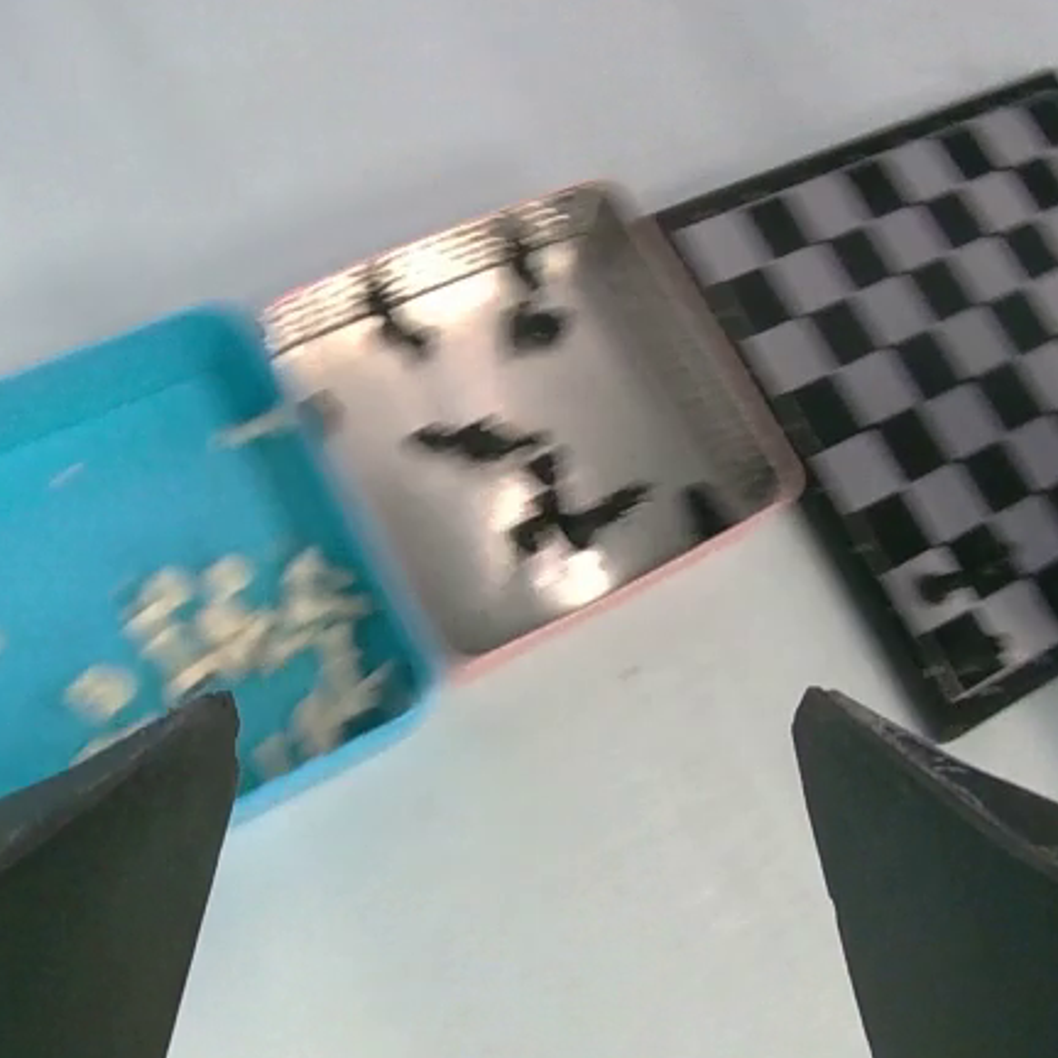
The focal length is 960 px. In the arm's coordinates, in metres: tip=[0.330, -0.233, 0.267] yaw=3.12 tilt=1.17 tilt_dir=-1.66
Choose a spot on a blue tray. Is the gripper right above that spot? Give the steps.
Blue tray: pixel (33, 535)
Going straight down, the gripper lands at: (427, 792)
Offset right in the picture: about -0.164 m
Offset up in the picture: about 0.103 m
Picture right, in the arm's axes = (cos(yaw), sin(yaw)) = (cos(3.12), sin(3.12)) = (-1.000, 0.022)
Picture up, in the arm's axes = (-sin(yaw), cos(yaw)) = (-0.022, -1.000)
Move = offset right * picture right + offset up * picture up = -0.164 * (-1.000, 0.022) + 0.103 * (-0.022, -1.000) = (0.162, -0.107) m
Target = tip + move = (0.330, -0.233) + (0.162, -0.107) = (0.492, -0.340) m
Distance to move = sqrt(0.162^2 + (-0.107)^2) = 0.194 m
Lined up (within 0.02 m)? 0.194 >= 0.02, so no
